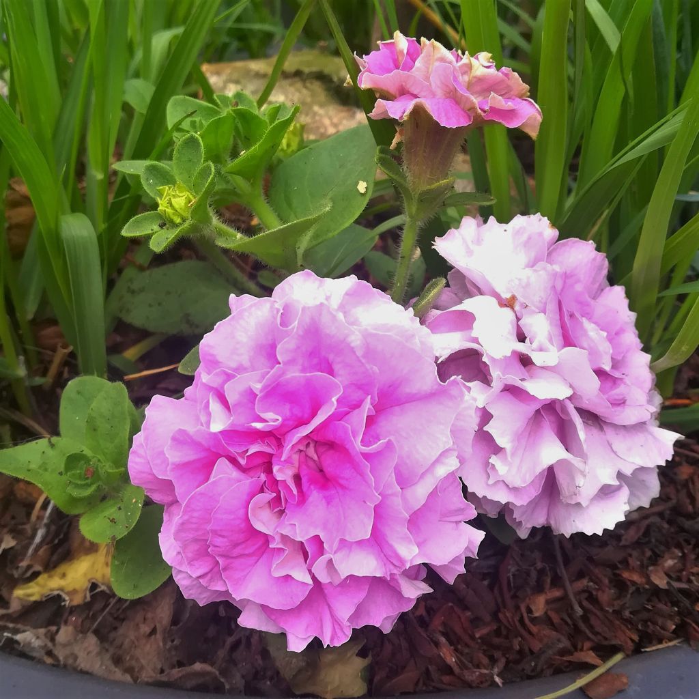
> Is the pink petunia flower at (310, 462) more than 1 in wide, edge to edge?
Yes.
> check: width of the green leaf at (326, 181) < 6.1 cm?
Yes.
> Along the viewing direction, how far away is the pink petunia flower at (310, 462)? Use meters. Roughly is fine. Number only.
0.17
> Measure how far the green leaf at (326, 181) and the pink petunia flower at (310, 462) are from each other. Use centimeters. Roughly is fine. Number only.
8
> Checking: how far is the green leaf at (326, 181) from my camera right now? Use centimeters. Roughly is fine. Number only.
21
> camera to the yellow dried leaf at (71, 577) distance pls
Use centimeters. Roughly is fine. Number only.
22
